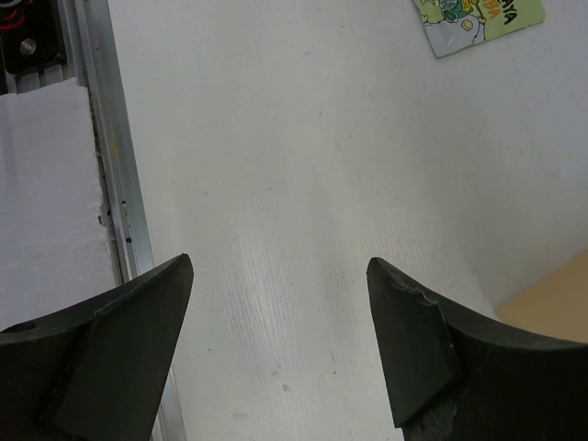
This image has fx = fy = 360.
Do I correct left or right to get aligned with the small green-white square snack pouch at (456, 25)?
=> Right
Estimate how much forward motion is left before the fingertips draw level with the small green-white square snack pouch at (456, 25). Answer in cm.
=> 28.9 cm
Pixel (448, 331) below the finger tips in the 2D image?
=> Yes
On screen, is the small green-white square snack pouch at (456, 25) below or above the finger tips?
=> Above
